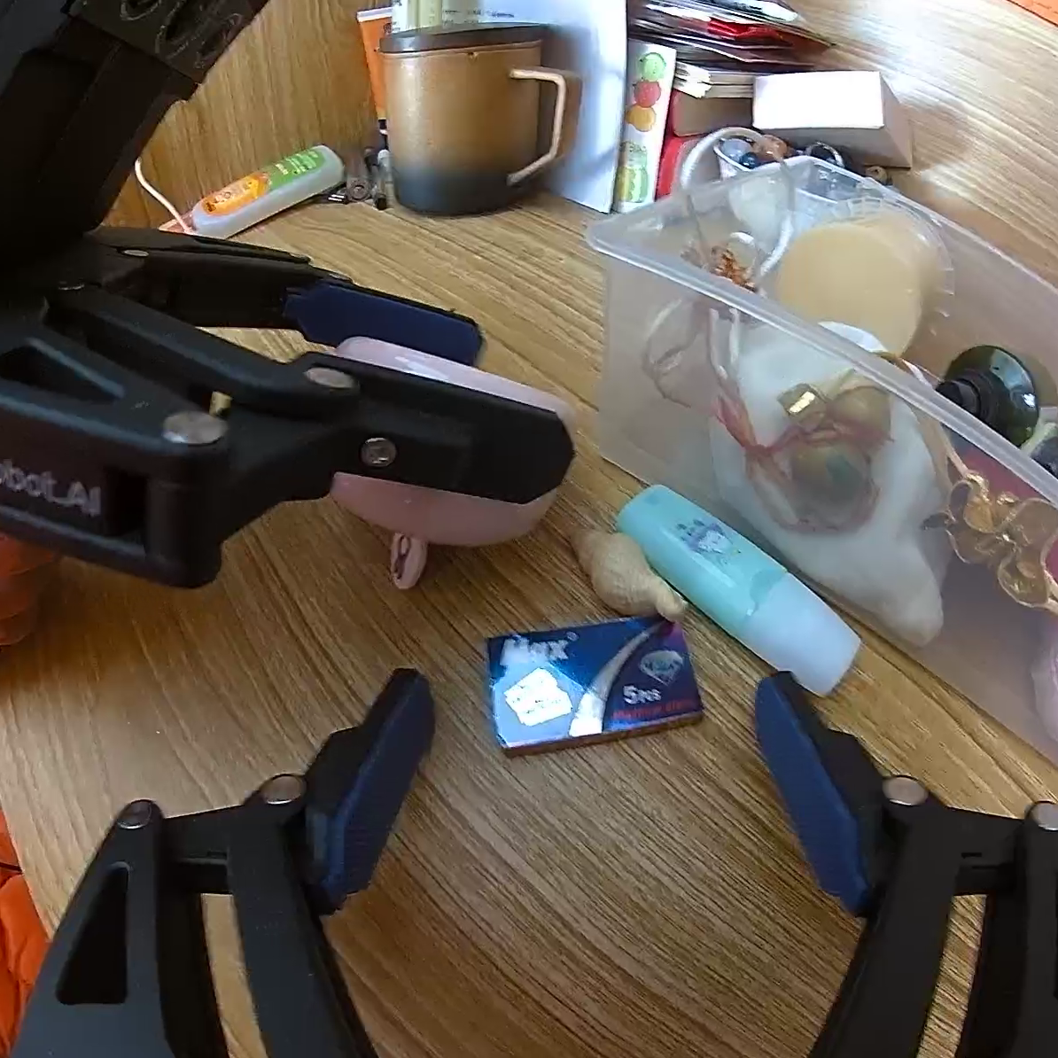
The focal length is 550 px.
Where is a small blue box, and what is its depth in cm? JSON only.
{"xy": [589, 686], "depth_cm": 12.0}
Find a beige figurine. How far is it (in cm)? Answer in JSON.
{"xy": [626, 571], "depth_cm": 13.3}
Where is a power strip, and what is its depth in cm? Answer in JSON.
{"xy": [261, 190], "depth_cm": 24.7}
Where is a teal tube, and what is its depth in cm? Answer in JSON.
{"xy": [732, 588], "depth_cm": 12.9}
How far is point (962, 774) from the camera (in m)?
0.115
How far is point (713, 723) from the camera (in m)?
0.122
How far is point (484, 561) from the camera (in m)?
0.142
